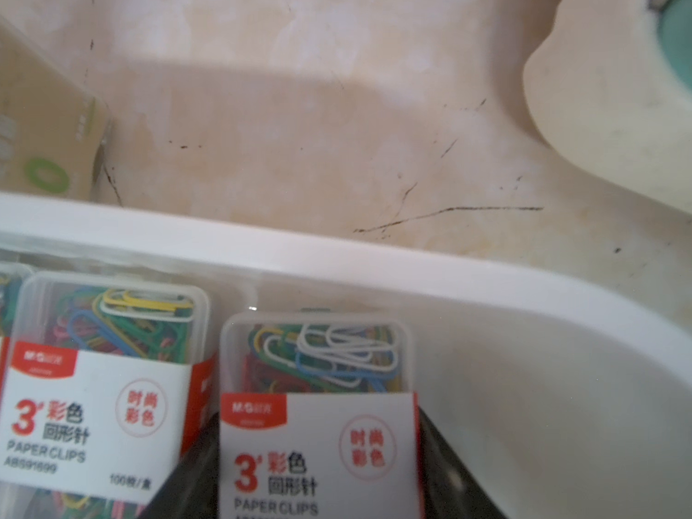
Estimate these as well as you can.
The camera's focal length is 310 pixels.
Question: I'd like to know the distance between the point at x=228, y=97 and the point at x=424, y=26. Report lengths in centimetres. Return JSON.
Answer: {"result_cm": 8.1}

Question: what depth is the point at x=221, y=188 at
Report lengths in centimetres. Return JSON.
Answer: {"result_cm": 11.2}

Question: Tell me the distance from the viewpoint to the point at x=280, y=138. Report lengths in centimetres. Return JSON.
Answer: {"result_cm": 11.5}

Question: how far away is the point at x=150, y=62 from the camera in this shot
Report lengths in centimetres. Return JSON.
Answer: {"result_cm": 11.4}

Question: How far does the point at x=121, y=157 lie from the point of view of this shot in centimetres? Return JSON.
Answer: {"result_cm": 11.0}

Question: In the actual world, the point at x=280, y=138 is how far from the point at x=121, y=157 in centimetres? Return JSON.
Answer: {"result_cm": 6.2}

